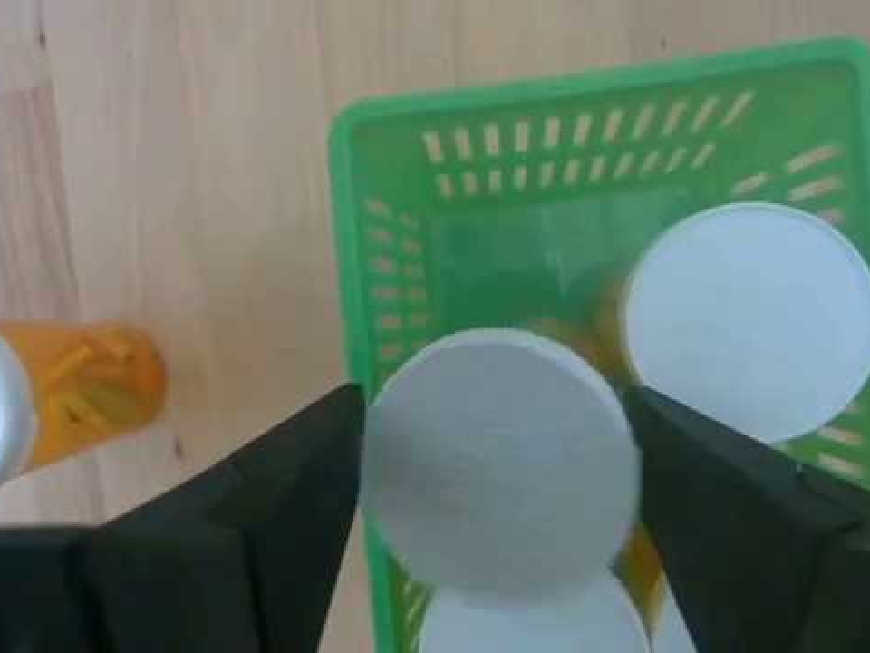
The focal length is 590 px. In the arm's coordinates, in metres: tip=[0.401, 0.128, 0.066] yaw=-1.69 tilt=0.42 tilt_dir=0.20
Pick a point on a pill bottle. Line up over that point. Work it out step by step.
Pill bottle: at (499, 454)
Where the gripper would land: (498, 427)
Offset right in the picture ≈ 0.001 m
Offset up in the picture ≈ -0.001 m
Picture right, in the arm's axes = (cos(yaw), sin(yaw)) = (cos(-1.69), sin(-1.69)) = (-0.119, -0.993)
Picture up, in the arm's axes = (-sin(yaw), cos(yaw)) = (0.993, -0.119)
Move = offset right × picture right + offset up × picture up = 0.001 × (-0.119, -0.993) + (-0.001) × (0.993, -0.119) = (-0.001, -0.001) m
New position = tip + move = (0.401, 0.128) + (-0.001, -0.001) = (0.400, 0.127) m
Length of the move = √((-0.001)² + (-0.001)²) = 0.001 m
Lined up before moving (within 0.02 m)? 0.001 < 0.02, so yes
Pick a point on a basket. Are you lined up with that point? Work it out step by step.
Basket: at (405, 164)
Where the gripper would land: (498, 427)
Offset right in the picture ≈ -0.023 m
Offset up in the picture ≈ 0.060 m
Picture right, in the arm's axes = (cos(yaw), sin(yaw)) = (cos(-1.69), sin(-1.69)) = (-0.119, -0.993)
Picture up, in the arm's axes = (-sin(yaw), cos(yaw)) = (0.993, -0.119)
Move = offset right × picture right + offset up × picture up = -0.023 × (-0.119, -0.993) + 0.060 × (0.993, -0.119) = (0.062, 0.016) m
New position = tip + move = (0.401, 0.128) + (0.062, 0.016) = (0.463, 0.144) m
Length of the move = √(0.062² + 0.016²) = 0.064 m
Lined up (within 0.02 m)? 0.064 ≥ 0.02, so no
